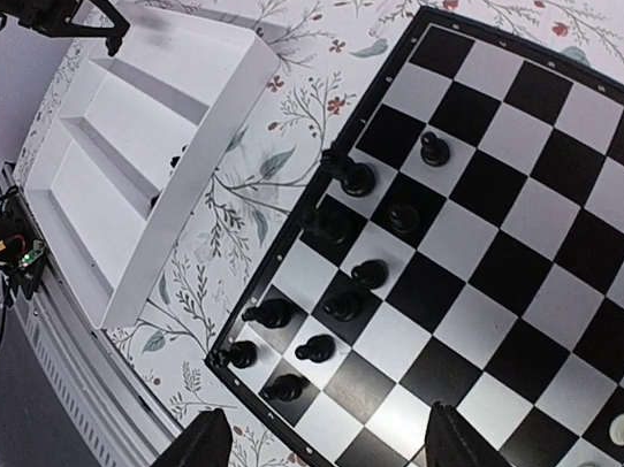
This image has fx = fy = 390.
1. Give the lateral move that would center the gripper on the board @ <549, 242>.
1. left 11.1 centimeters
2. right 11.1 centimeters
2.
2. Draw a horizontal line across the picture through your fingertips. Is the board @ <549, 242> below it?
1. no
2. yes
1.
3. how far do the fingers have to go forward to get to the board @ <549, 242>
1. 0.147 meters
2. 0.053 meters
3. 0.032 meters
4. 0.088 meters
4.
